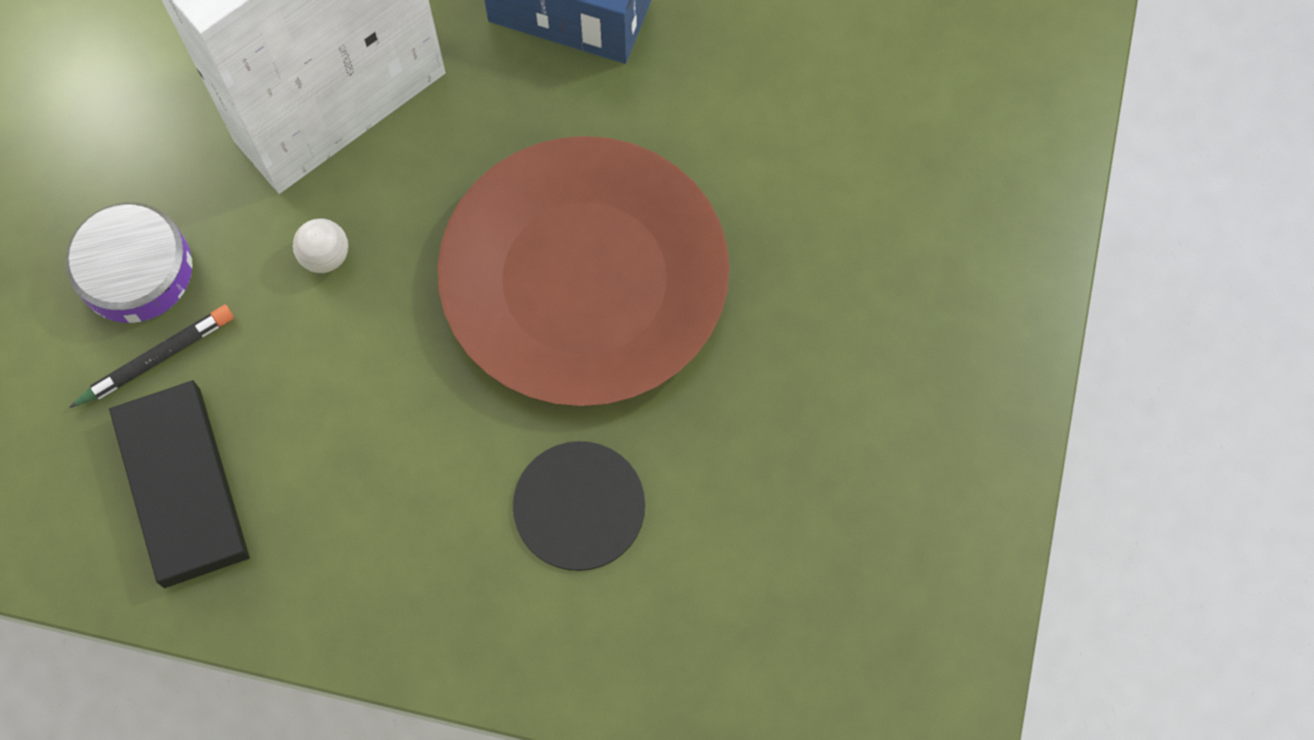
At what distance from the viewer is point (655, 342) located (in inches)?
48.05

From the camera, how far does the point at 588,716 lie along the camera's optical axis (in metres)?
1.141

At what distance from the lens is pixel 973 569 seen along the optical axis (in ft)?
3.854

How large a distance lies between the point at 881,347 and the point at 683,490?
0.182m

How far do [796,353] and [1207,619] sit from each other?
0.994 metres

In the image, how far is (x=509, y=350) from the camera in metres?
1.215

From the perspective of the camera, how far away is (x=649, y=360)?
121.1 cm

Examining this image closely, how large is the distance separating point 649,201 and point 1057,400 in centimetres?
33.3

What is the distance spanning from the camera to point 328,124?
123.9 centimetres

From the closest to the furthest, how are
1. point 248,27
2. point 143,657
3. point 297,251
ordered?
point 248,27
point 297,251
point 143,657

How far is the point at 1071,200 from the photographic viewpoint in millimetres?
1269

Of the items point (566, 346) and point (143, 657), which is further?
point (143, 657)

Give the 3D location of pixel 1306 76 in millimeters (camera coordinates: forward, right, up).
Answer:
(2236, 867, 391)

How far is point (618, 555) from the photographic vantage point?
46.19 inches

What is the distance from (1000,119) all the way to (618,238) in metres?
0.310

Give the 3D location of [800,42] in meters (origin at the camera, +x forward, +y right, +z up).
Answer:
(1.313, 0.112, 0.256)

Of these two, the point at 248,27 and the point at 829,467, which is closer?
the point at 248,27

